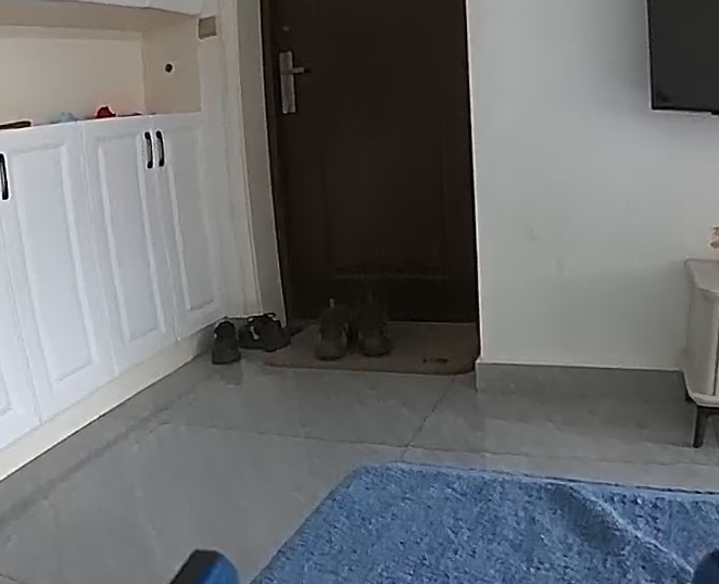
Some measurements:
dark door position in the image	<365, 77>
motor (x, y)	Not in the image.
